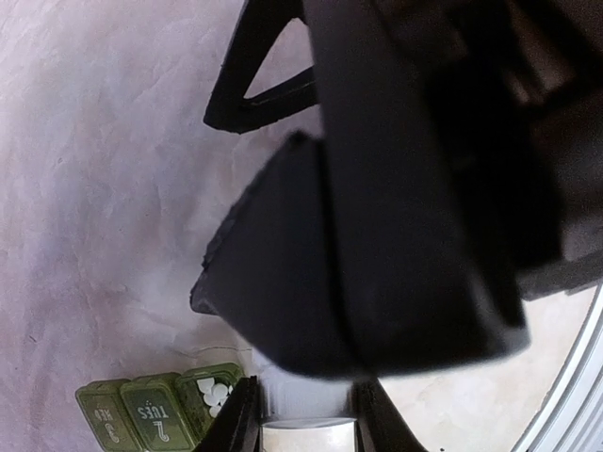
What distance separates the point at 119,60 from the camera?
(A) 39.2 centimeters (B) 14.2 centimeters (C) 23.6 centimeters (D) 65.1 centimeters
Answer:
B
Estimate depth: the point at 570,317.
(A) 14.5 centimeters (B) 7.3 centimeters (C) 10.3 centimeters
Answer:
A
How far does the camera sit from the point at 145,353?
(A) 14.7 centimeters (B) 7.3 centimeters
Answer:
A
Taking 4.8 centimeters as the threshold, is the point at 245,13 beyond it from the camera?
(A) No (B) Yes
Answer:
B
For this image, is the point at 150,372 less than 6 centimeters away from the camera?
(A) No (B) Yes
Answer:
A
